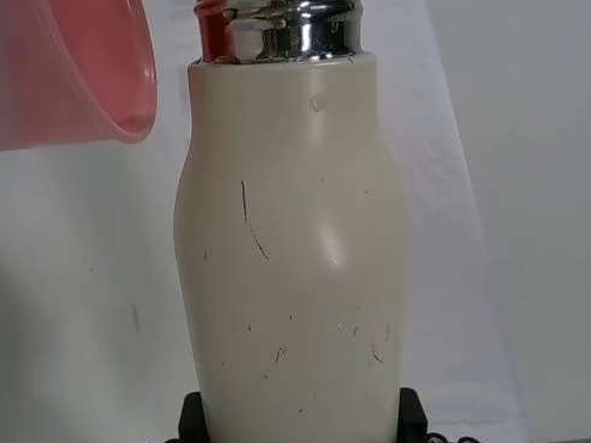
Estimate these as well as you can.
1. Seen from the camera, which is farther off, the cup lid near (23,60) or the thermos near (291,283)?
The thermos.
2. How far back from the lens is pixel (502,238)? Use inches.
25.1 inches.
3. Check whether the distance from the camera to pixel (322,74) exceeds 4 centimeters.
Yep.
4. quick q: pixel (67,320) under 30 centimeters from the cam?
Yep.
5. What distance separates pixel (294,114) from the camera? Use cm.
10.7 centimeters.
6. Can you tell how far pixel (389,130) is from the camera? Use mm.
560 millimeters.
